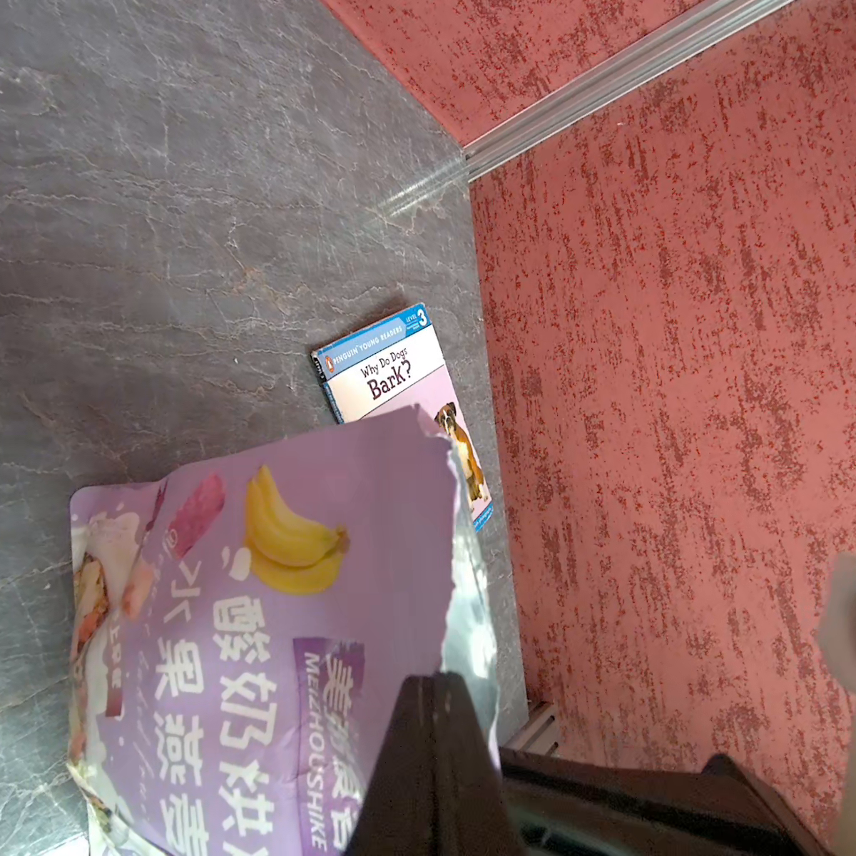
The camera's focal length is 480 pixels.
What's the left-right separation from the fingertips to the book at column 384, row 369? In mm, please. 44 mm to the left
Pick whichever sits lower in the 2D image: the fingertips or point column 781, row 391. the fingertips
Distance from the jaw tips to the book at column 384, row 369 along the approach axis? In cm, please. 34.8 cm
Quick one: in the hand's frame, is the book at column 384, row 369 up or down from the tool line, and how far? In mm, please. 67 mm down
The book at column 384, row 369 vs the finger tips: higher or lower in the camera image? higher
